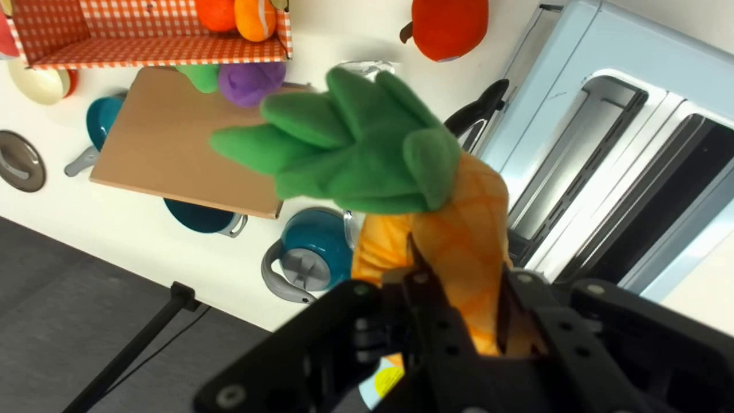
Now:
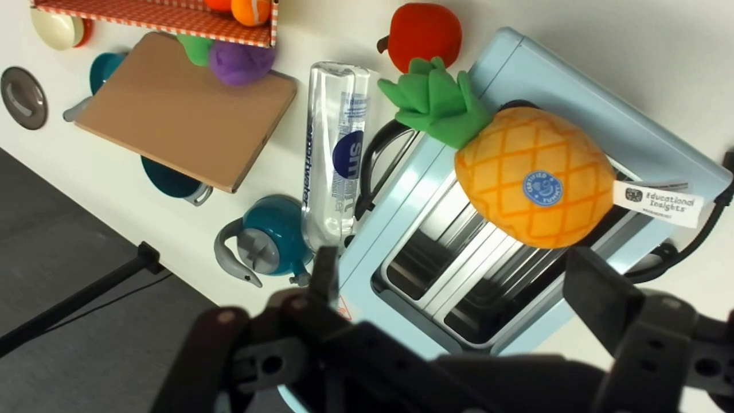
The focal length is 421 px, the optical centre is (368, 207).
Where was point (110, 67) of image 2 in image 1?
[107, 112]
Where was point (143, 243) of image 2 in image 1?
[175, 283]
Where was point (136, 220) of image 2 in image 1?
[166, 262]
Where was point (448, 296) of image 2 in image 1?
hidden
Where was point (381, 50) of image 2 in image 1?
[404, 39]
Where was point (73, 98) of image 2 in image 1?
[73, 152]
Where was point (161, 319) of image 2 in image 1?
[198, 351]
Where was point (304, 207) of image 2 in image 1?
[346, 215]
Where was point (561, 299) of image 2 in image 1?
[670, 266]
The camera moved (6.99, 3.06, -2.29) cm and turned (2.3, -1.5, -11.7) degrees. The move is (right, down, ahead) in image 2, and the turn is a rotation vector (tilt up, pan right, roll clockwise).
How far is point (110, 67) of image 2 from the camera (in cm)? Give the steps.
Same point in image 1: (107, 112)
Lens distortion: small
Corrected for the turn = (107, 112) rotated by (-2.3, 1.5, 11.7) degrees = (147, 82)
Parallax in x = 147 - 110 = 37 px
Pixels from centre = 147 - 368 = -221 px
Depth = (focal length * move right - pixels from centre * move ahead) / parallax = (421 * 6.99 - (-221) * (-2.29)) / 37 = (2942.79 - 506.09) / 37 = 2436.7 / 37 = 65.9 cm
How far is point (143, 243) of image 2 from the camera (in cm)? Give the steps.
Same point in image 1: (175, 283)
Lens distortion: small
Corrected for the turn = (175, 283) rotated by (-2.3, 1.5, 11.7) degrees = (174, 260)
Parallax in x = 174 - 143 = 31 px
Pixels from centre = 174 - 368 = -194 px
Depth = (focal length * move right - pixels from centre * move ahead) / parallax = (421 * 6.99 - (-194) * (-2.29)) / 31 = (2942.79 - 444.26) / 31 = 2498.53 / 31 = 80.6 cm
